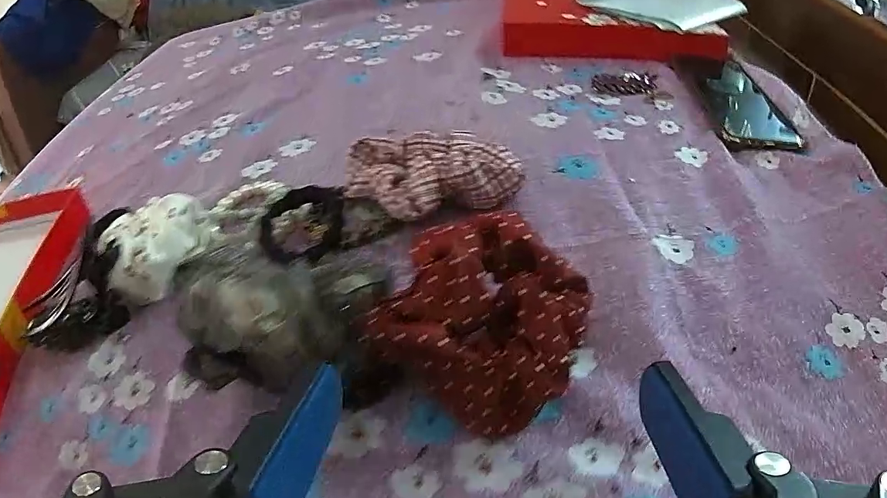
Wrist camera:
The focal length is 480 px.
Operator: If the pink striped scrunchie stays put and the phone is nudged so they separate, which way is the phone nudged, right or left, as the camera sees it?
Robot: right
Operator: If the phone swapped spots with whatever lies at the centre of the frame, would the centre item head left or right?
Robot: right
